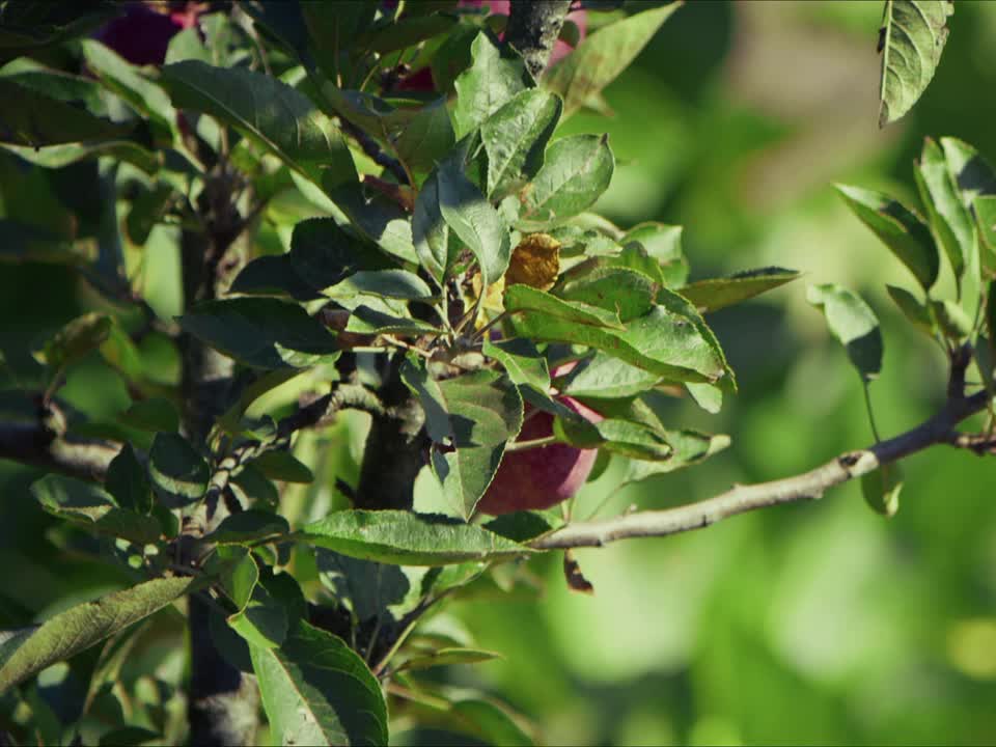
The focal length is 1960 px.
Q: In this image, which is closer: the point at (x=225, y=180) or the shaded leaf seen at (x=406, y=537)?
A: The shaded leaf seen at (x=406, y=537) is closer to the camera.
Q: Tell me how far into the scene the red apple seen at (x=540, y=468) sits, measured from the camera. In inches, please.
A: It's roughly 29.4 in from the lens.
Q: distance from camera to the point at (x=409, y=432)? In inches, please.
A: Depth: 28.0 in.
